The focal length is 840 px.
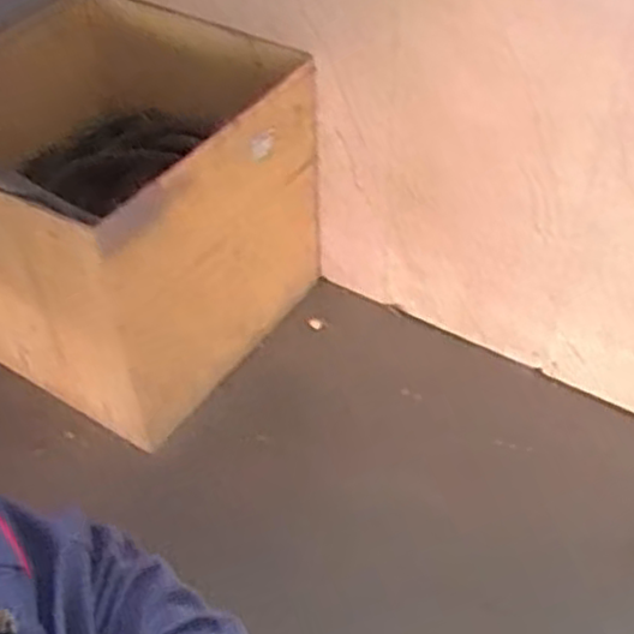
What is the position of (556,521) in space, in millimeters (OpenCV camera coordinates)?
(474, 406, 1664)

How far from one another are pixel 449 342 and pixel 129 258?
77.4cm

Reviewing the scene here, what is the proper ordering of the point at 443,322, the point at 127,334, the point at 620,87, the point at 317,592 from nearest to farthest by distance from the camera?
the point at 620,87
the point at 127,334
the point at 317,592
the point at 443,322

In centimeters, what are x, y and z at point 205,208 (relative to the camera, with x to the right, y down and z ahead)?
(-20.1, -19.6, 152.9)

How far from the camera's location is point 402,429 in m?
1.831

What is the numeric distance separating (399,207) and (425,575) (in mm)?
771

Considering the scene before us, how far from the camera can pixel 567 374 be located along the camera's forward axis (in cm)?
175.9

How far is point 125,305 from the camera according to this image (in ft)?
4.925

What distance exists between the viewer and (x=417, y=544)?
1.717 m

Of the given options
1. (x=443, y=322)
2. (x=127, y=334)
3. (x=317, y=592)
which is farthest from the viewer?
(x=443, y=322)

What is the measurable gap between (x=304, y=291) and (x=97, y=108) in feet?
1.999

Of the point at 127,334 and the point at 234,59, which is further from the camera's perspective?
the point at 234,59

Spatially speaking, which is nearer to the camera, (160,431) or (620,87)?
(620,87)

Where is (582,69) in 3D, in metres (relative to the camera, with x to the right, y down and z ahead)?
(0.431, -0.402, 1.385)

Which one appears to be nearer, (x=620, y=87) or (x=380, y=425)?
(x=620, y=87)

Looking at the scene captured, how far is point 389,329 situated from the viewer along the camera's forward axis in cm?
193.3

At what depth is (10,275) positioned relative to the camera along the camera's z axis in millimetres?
1640

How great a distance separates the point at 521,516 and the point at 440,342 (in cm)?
42.3

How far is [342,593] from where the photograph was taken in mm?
1693

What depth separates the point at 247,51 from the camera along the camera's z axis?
1.765m

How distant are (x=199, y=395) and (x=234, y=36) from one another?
75.4 cm

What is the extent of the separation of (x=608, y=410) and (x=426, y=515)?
433 millimetres

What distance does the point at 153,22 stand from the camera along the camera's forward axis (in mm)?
1811
